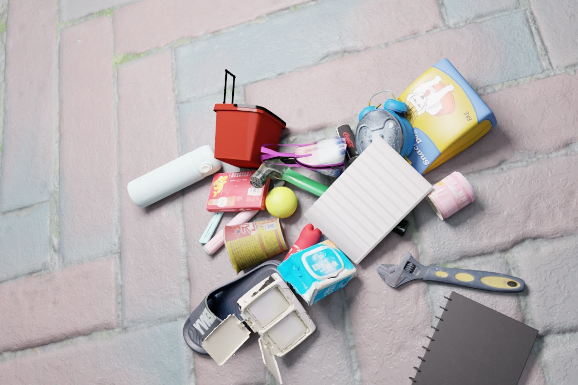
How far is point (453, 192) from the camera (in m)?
0.910
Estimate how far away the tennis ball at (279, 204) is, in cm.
101.4
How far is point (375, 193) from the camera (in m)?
0.933
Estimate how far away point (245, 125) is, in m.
0.977
